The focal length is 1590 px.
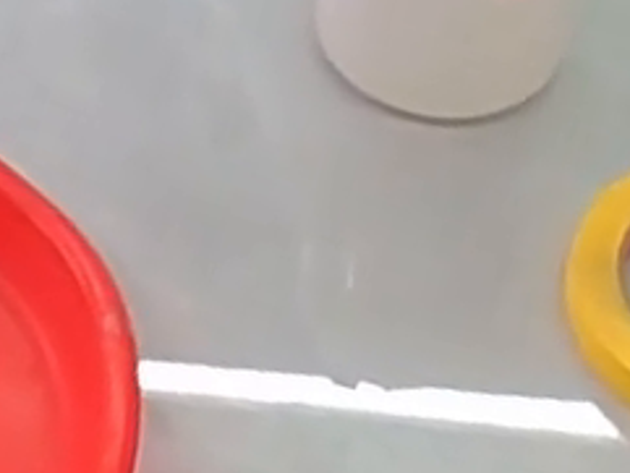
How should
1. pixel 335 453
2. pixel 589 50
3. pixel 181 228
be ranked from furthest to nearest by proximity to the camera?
1. pixel 589 50
2. pixel 181 228
3. pixel 335 453

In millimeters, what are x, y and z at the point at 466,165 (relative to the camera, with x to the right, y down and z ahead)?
(55, -26, 579)

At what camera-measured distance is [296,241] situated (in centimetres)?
54.7

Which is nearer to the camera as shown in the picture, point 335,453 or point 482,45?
point 335,453

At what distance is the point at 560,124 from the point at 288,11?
0.367ft

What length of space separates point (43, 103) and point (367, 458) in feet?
0.617

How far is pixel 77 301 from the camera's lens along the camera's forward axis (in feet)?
1.578

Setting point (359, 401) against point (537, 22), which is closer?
point (359, 401)

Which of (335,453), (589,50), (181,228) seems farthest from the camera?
(589,50)

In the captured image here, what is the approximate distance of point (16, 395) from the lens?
48.6cm

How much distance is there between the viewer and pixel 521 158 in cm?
58.2

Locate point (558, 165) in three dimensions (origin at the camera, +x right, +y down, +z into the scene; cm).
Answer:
(8.8, -2.6, 58.1)

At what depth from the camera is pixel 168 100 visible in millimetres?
582

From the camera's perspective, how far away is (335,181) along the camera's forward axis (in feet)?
1.860

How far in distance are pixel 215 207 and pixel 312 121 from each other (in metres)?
0.054

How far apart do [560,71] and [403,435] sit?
0.182 m

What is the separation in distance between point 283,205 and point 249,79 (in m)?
0.058

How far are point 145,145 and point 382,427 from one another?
0.146 meters

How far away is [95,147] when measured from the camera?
0.563 meters

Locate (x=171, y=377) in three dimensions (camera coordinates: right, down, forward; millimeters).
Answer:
(-45, 44, 491)

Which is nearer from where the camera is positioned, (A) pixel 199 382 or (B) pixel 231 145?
(A) pixel 199 382

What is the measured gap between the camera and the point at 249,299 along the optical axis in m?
0.528

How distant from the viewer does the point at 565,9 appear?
1.886 ft
